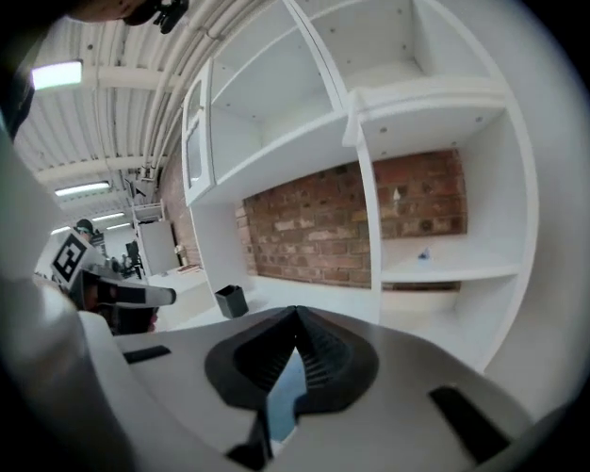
Question: How much extra depth does the point at (316, 252) have over the point at (201, 144) (m)? Format: JSON
Answer: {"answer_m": 0.230}

Question: How much extra depth does the point at (357, 205) have over the point at (387, 128) (m)? Format: JSON
Answer: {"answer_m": 0.306}

Question: How much extra depth does the point at (279, 267) have over the point at (299, 224) (m)? Format: JSON
Answer: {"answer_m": 0.127}

Question: what depth is the point at (333, 203) at
Measure in m. Format: JSON
Answer: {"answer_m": 0.535}

Question: Measure how far the point at (316, 252) and the point at (357, 205) are from each other. Measure in m. Format: JSON
Answer: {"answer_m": 0.267}

Question: how far apart the point at (201, 144) and the point at (279, 267)
Measure in m. Format: JSON
Answer: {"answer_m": 0.663}

